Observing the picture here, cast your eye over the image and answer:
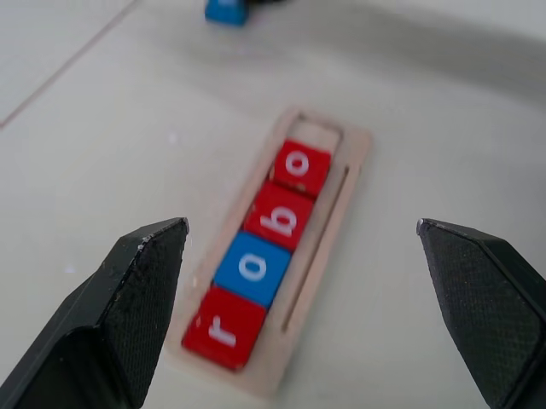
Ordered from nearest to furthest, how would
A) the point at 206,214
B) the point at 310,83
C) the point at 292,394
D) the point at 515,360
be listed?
the point at 515,360 → the point at 292,394 → the point at 206,214 → the point at 310,83

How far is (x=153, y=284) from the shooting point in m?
0.077

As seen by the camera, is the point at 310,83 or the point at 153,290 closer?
the point at 153,290

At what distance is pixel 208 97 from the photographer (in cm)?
22.1

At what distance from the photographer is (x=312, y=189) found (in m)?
0.195

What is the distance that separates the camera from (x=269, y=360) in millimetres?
159

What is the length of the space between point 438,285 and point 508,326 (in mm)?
28

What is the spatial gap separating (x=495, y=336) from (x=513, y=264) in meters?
0.015

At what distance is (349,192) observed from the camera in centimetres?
20.1

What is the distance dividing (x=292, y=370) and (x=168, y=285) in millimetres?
102

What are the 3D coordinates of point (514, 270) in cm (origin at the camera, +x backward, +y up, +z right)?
(-6.6, -1.3, 4.9)

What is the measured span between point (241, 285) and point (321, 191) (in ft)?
0.238

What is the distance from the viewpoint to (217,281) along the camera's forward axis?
169 mm

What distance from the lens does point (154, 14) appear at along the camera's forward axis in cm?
24.7

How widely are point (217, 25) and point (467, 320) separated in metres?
0.252

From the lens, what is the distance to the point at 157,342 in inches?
3.08

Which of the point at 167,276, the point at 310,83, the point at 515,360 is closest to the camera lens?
the point at 515,360

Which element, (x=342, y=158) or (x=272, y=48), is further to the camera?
(x=272, y=48)

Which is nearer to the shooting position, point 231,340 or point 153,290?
point 153,290

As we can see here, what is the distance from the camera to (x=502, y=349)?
65mm

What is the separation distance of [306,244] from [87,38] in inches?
8.19

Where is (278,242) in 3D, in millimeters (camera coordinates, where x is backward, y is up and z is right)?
(-180, -20, 4)

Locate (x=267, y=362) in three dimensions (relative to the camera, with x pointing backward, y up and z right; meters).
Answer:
(-0.159, -0.075, -0.002)
